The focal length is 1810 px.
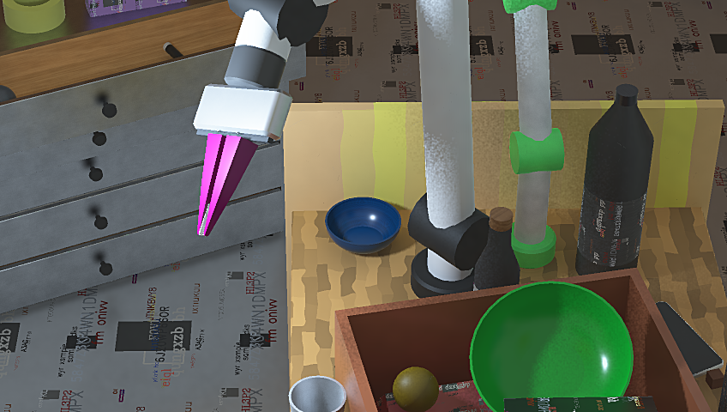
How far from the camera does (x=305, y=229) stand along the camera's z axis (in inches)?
105.16

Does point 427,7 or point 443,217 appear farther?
point 443,217

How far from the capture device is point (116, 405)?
350.5 centimetres

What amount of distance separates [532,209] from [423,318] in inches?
12.97

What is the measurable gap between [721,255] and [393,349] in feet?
5.611

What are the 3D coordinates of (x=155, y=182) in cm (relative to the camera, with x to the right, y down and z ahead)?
(-42.2, -4.8, 367.3)

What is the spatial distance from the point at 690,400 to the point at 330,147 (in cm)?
71.2

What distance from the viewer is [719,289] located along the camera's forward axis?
257.3cm

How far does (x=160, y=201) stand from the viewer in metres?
3.708

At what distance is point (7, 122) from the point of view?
128.27 inches

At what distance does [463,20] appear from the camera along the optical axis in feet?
7.366

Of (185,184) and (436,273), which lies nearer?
(436,273)

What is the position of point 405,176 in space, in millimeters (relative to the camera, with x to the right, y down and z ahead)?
(61, -44, 2669)

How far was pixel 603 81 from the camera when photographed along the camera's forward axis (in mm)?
4375

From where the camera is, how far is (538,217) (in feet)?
8.415

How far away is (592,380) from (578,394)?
25 mm

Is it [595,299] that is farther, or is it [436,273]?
[436,273]
